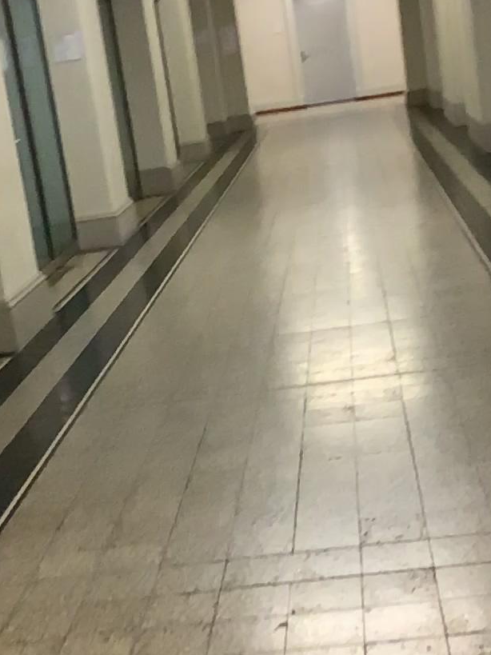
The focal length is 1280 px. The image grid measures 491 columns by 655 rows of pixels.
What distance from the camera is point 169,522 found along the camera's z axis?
4.14 meters

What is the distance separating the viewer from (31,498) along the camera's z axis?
179 inches

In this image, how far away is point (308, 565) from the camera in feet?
12.0

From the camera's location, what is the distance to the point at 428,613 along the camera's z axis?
3.27m

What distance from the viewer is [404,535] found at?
377 cm
